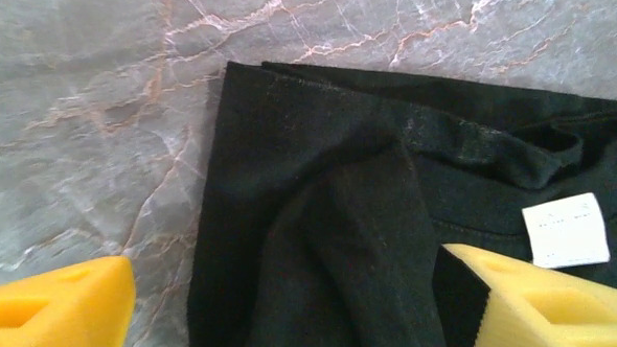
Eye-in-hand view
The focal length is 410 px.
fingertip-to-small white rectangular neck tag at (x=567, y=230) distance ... 127 millimetres
